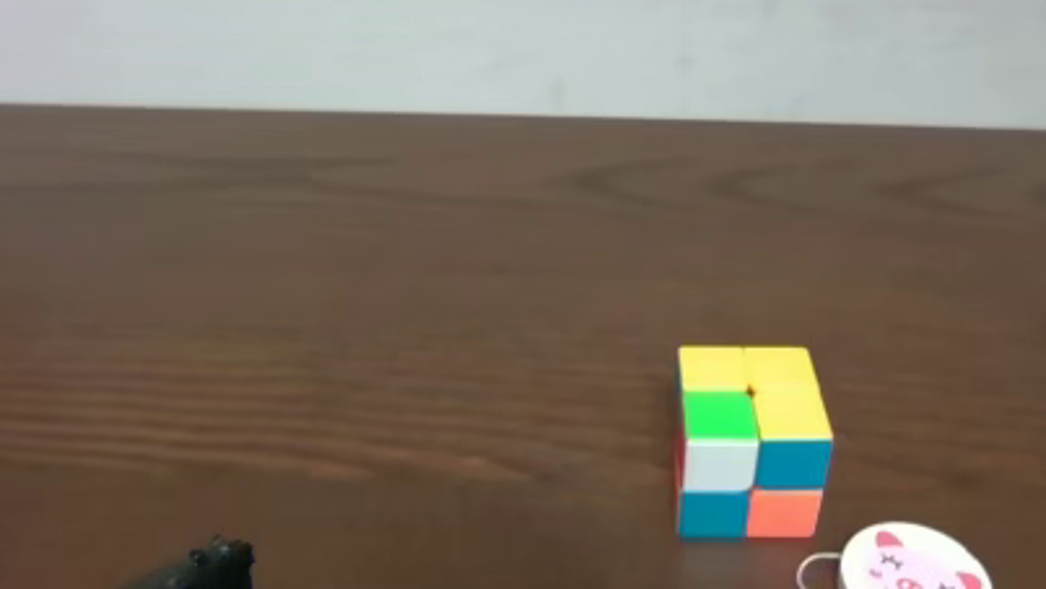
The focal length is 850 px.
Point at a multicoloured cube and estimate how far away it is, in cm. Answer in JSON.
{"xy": [756, 442], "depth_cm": 27.9}
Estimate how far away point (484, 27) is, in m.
0.582
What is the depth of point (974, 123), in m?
0.619
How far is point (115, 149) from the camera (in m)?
0.559
